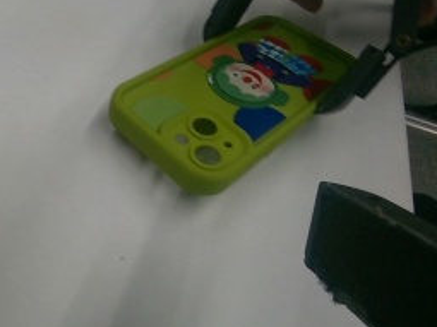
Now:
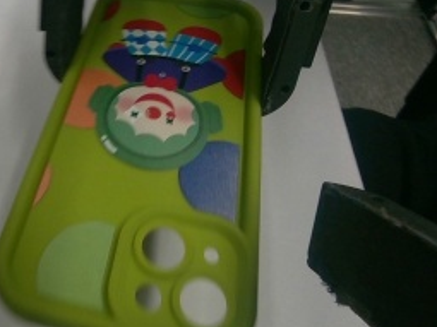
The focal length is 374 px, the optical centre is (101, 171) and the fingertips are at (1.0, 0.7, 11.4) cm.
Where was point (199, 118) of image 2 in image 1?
[273, 95]
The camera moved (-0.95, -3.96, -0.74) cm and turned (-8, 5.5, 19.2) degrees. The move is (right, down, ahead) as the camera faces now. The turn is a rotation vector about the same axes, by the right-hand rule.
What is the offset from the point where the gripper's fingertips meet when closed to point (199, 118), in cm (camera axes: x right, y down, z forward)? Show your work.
In image 1: (273, 95)
Lens distortion: small
Corrected for the turn = (273, 95) rotated by (8, -5.5, -19.2) degrees = (196, -5)
Shift in y = -5 - 118 = -123 px
Pixels from centre = -5 - 171 = -176 px
Depth = (focal length × move down - pixels from centre × move ahead) / shift = (374 × (-3.96) - (-176) × (-0.74)) / (-123) = (-1481.04 - 130.24) / (-123) = -1611.28 / (-123) = 13.1 cm
Right of the camera = (x - centre x) × depth / focal length = (199 - 101) × 13.1 / 374 = 3.4 cm
Down from the camera = (y - centre y) × depth / focal length = (118 - 171) × 13.1 / 374 = -1.9 cm
From the fingertips = (right, down, depth) - fingertips = (3.4, -1.9, 13.1) - (1.0, 0.7, 11.4) = (2.4, -2.6, 1.7) cm
Between the fingers? no
